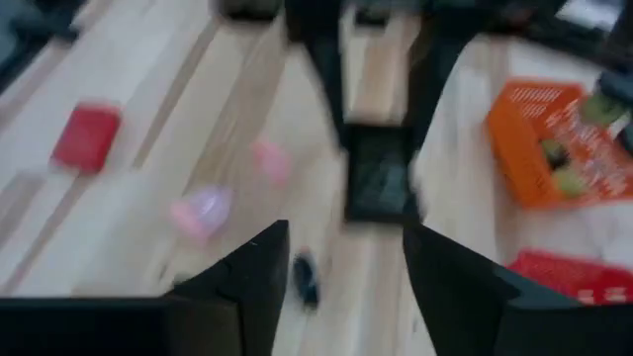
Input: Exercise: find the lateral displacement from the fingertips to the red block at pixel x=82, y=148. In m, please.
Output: left 0.207
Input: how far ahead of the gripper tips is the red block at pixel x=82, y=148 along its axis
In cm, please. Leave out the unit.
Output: 16.2
